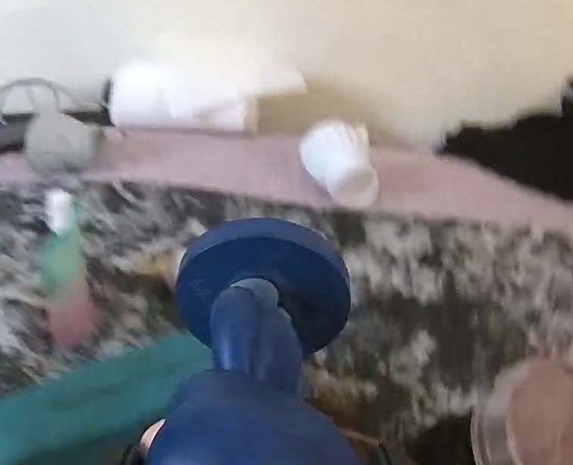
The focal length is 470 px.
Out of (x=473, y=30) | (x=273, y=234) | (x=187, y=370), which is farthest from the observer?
(x=473, y=30)

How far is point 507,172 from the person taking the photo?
567 millimetres

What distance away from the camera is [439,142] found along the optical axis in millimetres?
670

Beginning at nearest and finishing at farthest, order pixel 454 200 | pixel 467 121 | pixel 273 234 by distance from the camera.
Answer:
pixel 273 234
pixel 454 200
pixel 467 121

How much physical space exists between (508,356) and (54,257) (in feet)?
0.903

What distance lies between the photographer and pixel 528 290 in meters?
0.386

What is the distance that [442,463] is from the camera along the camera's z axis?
0.210 meters

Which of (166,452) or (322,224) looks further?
(322,224)

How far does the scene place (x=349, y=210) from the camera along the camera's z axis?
0.452 metres

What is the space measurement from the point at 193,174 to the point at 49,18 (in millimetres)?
339

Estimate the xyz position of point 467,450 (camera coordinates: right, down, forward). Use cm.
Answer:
(7.8, 9.0, 20.9)

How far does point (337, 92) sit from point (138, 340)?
44.2 cm

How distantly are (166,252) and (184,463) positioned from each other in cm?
29.3

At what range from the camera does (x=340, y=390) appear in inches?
11.37

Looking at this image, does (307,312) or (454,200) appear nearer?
(307,312)

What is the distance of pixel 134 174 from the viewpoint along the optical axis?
47.3 centimetres

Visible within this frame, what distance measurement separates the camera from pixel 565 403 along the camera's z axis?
0.756 feet

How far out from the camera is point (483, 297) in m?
0.371

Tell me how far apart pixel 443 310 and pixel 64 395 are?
0.251 m

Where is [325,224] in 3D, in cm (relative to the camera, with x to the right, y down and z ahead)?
(3.1, -0.6, 43.0)

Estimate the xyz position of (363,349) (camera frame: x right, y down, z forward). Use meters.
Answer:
(0.046, 0.068, 0.318)

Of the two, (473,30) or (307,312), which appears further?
(473,30)

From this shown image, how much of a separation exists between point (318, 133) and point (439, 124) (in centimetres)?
24.9
